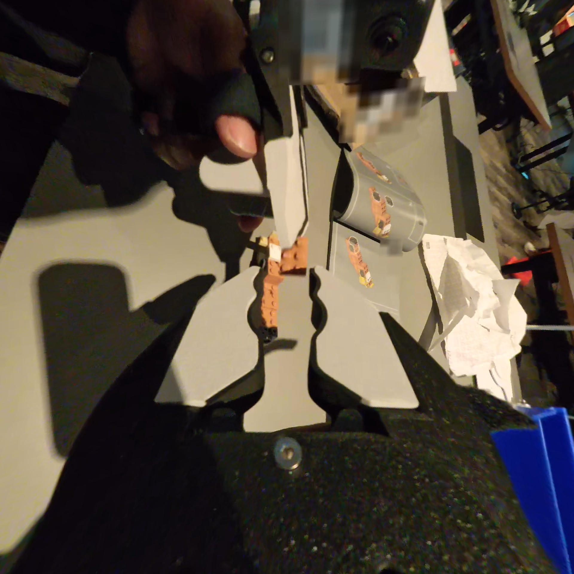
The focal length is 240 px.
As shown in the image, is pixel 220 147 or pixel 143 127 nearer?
pixel 220 147

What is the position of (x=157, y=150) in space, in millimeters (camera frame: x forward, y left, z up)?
(171, 92, 97)

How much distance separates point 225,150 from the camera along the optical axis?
0.459ft

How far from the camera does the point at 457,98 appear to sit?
0.628 metres

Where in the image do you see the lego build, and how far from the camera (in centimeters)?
(269,298), 20.5 centimeters

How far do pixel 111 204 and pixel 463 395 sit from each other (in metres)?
0.239

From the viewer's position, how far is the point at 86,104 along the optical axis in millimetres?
191

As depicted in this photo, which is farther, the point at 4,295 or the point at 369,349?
the point at 4,295

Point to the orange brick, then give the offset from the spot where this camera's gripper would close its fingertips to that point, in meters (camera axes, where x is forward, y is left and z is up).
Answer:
[295, 256], offset (0.002, -0.005, 0.009)

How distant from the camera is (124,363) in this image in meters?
0.170

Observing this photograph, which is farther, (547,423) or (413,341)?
(547,423)

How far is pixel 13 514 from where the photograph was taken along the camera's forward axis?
132 millimetres

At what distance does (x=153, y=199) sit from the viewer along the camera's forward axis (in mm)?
203

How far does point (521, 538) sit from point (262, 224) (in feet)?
0.802

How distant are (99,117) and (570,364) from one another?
239.6 centimetres

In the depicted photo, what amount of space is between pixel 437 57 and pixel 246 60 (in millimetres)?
412

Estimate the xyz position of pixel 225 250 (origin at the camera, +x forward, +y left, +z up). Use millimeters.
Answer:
(226, 57, 35)

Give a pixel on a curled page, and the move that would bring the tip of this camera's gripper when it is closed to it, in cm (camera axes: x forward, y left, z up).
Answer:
(382, 198), offset (15.3, -11.8, 9.9)

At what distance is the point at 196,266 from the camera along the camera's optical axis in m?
0.209

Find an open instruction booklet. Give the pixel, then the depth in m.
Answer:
[357, 264], 0.306 m

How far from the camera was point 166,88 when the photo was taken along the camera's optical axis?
0.151m
